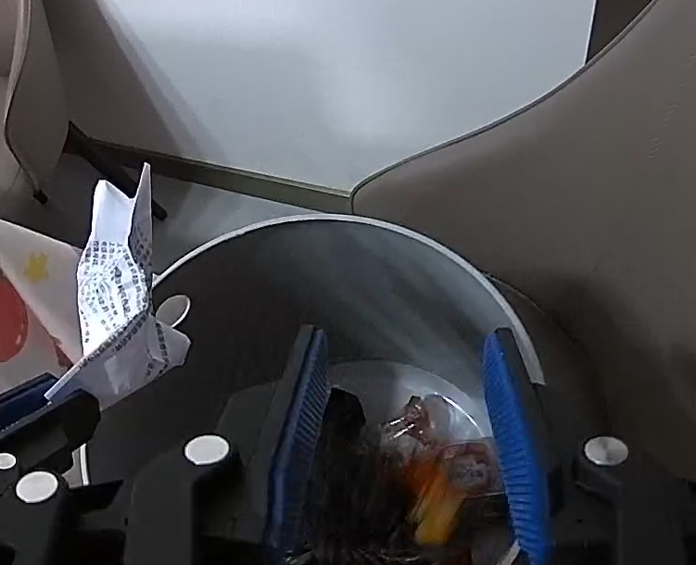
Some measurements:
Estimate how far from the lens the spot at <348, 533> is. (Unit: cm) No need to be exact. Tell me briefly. From where the picture was taken, the spot at <348, 533> is about 43 cm away.
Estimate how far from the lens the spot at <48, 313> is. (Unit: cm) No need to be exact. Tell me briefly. From where the picture was taken, the spot at <48, 313> is about 41 cm away.
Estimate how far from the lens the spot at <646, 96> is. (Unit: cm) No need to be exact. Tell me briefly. From where the picture was taken, the spot at <646, 96> is about 31 cm away.
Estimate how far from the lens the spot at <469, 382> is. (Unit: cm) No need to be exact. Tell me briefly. From where the picture was taken, the spot at <469, 382> is about 44 cm away.
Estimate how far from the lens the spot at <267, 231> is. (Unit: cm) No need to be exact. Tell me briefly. From where the picture was taken, the spot at <267, 231> is about 30 cm away.
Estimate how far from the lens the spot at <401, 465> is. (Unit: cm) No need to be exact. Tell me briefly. From where the picture was taken, the spot at <401, 465> is about 46 cm away.
